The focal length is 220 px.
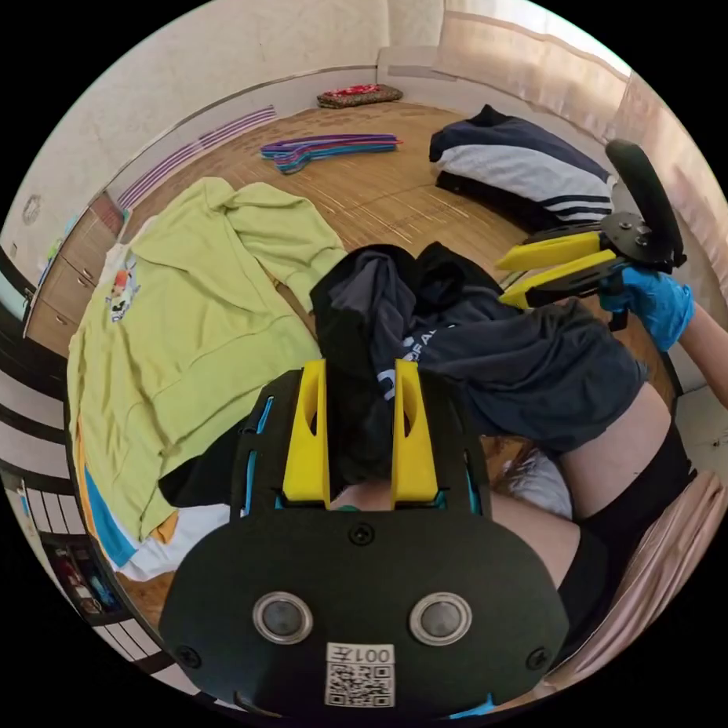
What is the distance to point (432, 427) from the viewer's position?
8.0 cm

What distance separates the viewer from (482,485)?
6.1cm

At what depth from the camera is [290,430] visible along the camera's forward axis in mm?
79

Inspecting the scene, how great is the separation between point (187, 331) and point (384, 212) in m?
0.338

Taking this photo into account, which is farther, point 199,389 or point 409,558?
point 199,389

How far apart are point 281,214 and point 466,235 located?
12.30 inches

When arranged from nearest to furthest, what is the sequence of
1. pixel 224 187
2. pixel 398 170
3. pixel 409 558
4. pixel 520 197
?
pixel 409 558 → pixel 520 197 → pixel 224 187 → pixel 398 170

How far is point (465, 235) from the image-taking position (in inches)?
11.24

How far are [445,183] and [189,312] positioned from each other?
494 mm

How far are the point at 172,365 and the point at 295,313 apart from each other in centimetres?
16.7

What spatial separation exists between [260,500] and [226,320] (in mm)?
237

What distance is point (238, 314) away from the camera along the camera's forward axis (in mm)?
238

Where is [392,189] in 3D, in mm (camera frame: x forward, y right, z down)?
(349, 53, -339)

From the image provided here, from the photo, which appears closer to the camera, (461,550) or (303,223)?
(461,550)

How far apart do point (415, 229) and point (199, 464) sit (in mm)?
420

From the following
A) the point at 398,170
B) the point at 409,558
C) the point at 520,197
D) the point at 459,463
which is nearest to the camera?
the point at 409,558

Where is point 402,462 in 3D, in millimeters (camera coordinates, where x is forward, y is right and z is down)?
(70, 13, 33)

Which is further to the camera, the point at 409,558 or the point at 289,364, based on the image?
the point at 289,364

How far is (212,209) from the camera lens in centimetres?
29.4

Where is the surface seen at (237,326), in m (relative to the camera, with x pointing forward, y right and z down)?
(0.231, -0.147, -0.043)

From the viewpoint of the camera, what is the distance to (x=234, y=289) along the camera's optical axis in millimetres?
248

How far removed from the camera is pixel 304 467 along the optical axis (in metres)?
0.068

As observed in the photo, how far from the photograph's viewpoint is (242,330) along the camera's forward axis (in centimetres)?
23.0
